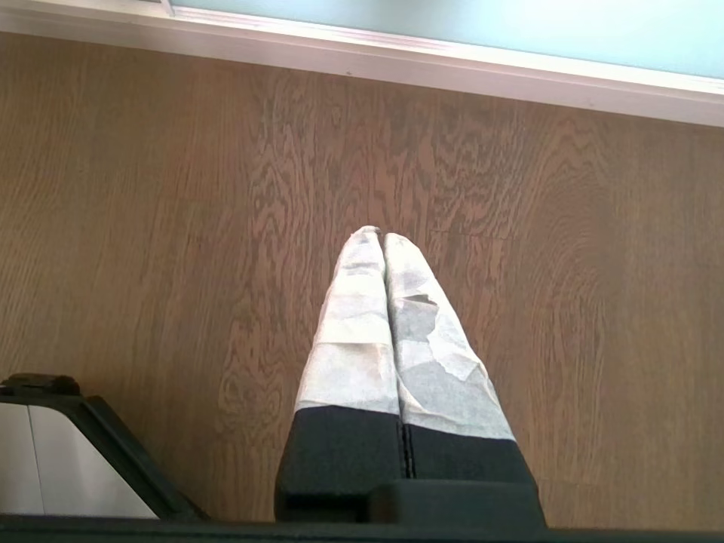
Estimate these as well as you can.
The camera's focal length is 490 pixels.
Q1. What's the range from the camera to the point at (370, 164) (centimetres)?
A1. It's about 72.3 centimetres away.

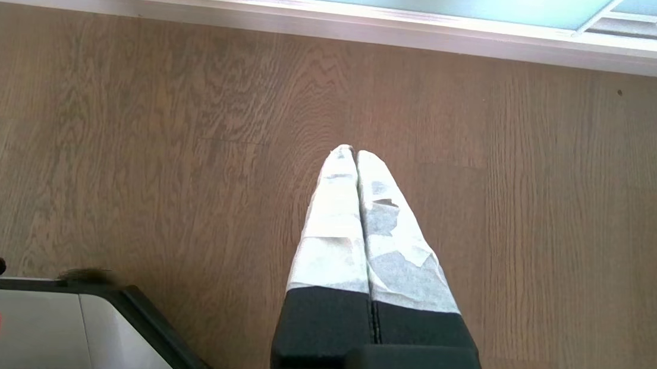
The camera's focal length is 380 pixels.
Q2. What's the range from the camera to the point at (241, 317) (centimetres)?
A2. It's about 65.3 centimetres away.

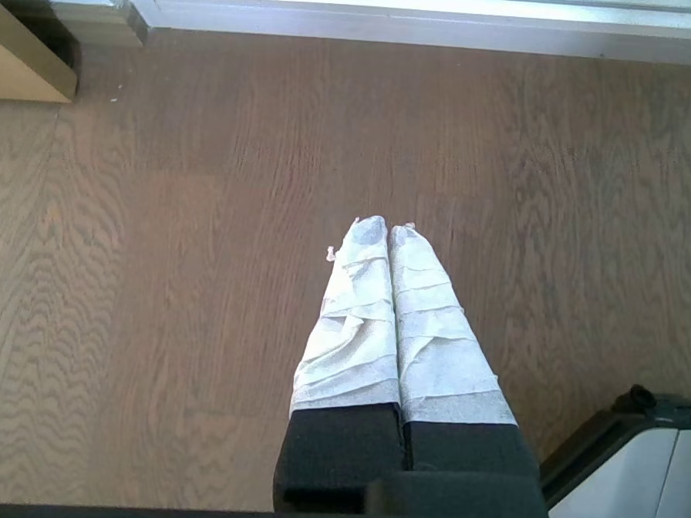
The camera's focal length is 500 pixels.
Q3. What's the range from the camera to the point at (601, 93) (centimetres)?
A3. It's about 72.9 centimetres away.

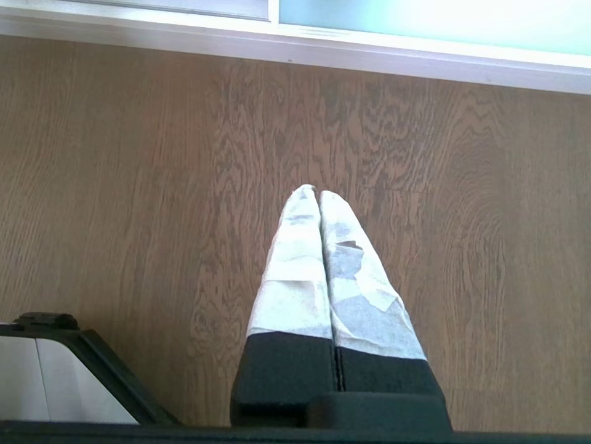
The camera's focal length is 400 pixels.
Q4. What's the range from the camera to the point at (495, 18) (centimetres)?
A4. It's about 60.8 centimetres away.

